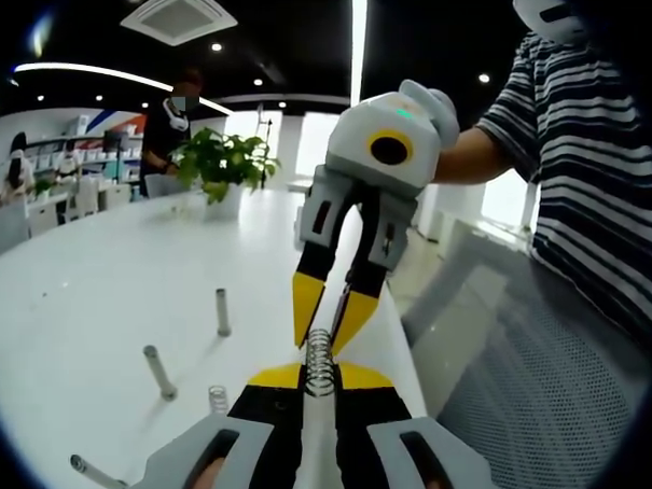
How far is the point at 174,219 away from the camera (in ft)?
2.21

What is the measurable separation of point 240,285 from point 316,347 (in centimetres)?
24.8

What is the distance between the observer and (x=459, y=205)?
3.90m

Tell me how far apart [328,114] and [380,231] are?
5.29m

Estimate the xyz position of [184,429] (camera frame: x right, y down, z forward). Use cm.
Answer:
(-11.1, 14.2, 10.7)

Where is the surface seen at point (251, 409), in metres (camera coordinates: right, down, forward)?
(-0.026, 0.057, 0.061)

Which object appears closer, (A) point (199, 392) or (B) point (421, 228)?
(A) point (199, 392)

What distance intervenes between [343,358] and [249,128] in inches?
217.41

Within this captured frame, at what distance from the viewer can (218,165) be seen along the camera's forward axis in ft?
2.26

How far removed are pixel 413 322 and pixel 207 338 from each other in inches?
11.16

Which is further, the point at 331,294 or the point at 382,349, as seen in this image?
the point at 331,294

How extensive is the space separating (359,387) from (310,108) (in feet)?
17.89

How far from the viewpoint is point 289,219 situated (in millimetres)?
873

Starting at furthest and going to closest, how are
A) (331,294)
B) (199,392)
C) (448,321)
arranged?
(331,294)
(448,321)
(199,392)

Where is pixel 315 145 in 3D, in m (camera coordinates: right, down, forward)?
(-0.232, -2.184, 4.720)

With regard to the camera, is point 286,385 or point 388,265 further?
point 388,265

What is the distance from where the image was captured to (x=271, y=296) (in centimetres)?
32.8

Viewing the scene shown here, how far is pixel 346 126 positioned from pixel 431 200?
16.228ft

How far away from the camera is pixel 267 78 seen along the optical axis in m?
3.49

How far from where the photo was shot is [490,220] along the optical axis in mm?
3260

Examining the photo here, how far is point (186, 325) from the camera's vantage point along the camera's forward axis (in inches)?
8.91

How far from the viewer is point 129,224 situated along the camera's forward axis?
55.3 centimetres

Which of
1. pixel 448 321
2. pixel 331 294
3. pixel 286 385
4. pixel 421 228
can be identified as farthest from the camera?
pixel 421 228
